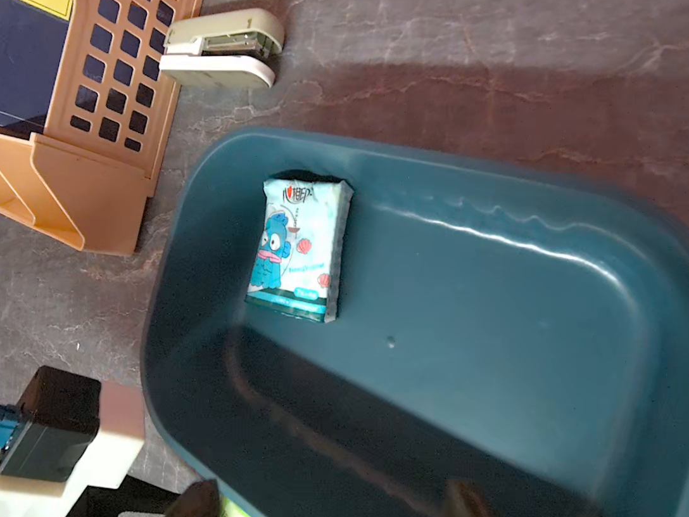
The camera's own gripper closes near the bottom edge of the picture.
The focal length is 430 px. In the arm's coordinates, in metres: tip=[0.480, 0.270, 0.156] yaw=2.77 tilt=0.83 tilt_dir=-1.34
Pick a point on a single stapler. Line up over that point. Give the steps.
Single stapler: pixel (227, 45)
Going straight down, the gripper lands at: (472, 425)
Offset right in the image: about -0.152 m
Offset up in the image: about 0.231 m
Image right, in the arm's axes = (cos(yaw), sin(yaw)) = (cos(2.77), sin(2.77)) = (-0.932, 0.363)
Image up, in the arm's axes = (-sin(yaw), cos(yaw)) = (-0.363, -0.932)
Move = offset right * image right + offset up * image up = -0.152 * (-0.932, 0.363) + 0.231 * (-0.363, -0.932) = (0.058, -0.270) m
Target = tip + move = (0.480, 0.270) + (0.058, -0.270) = (0.538, 0.000) m
Length of the move = sqrt(0.058^2 + (-0.270)^2) = 0.276 m
Lined up already (within 0.02 m)? 0.276 >= 0.02, so no
